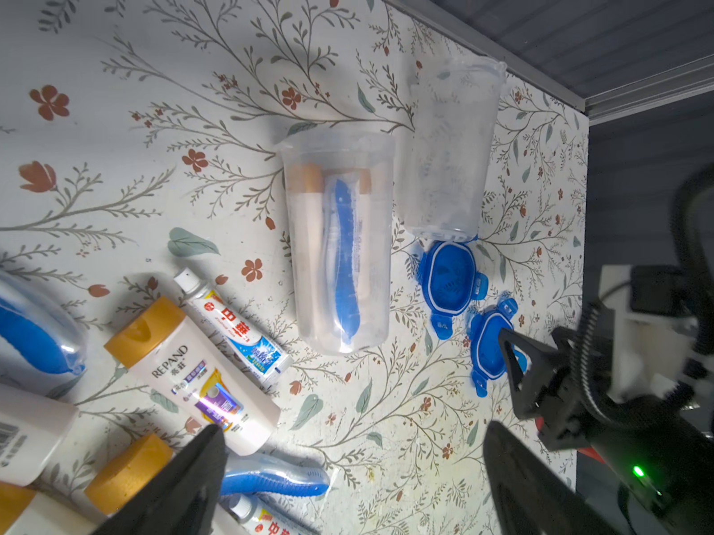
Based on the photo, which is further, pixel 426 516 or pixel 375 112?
pixel 426 516

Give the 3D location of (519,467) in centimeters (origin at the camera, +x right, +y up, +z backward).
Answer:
(4.0, -4.7, -7.6)

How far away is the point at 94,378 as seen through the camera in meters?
0.178

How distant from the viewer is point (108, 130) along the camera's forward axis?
177mm

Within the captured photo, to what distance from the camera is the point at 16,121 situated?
15.5 cm

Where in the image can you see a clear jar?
[339, 241]

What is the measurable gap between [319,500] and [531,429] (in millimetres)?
375

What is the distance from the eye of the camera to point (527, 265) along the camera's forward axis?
45.3 cm

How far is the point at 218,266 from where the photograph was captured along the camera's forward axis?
21.5 cm

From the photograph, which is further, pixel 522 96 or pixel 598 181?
pixel 598 181

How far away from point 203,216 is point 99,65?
9.6 centimetres

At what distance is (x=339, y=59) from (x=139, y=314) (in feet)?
0.801

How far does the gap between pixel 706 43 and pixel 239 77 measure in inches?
24.54

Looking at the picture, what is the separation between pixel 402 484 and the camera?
1.078 feet

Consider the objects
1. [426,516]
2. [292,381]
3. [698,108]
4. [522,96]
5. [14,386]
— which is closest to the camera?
[14,386]

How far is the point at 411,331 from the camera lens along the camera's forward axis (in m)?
0.326

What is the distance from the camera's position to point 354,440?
29.0cm

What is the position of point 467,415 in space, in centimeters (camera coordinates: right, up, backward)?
(14.1, -17.8, -38.8)
